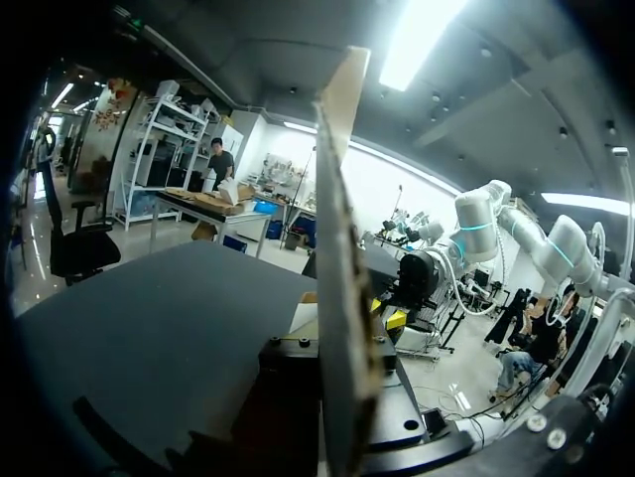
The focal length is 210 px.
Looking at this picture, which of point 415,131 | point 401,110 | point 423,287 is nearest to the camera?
point 423,287

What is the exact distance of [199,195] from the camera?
140.7cm

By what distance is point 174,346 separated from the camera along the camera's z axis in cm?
23.3

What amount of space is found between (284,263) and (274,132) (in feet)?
11.31

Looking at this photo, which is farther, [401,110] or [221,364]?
[401,110]

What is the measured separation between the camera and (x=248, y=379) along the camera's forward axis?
248 millimetres

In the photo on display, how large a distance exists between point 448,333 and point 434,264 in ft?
8.13

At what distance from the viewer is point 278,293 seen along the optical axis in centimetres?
54.6

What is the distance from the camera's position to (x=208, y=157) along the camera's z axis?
10.039 ft

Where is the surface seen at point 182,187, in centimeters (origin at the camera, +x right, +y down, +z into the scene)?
(-236.1, -95.7, 272.1)

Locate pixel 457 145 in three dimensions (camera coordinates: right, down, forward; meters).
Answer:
(2.759, -2.105, 3.377)

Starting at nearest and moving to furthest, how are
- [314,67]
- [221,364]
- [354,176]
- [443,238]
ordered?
1. [221,364]
2. [443,238]
3. [314,67]
4. [354,176]

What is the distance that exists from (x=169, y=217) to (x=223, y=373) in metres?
3.69

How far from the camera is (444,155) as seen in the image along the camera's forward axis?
415.9 centimetres

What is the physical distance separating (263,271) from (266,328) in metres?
0.28

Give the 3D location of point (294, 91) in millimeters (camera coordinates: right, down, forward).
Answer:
(-701, -3336, 3589)

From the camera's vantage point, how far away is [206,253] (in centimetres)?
60.0

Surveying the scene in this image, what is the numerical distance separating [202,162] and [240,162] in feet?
3.39

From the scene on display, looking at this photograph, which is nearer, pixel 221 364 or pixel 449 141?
pixel 221 364

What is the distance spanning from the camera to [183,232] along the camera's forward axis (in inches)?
101.35

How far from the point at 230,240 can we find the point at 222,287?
1876 mm

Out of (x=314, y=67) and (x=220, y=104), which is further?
(x=220, y=104)

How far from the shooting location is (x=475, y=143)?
9.520 feet
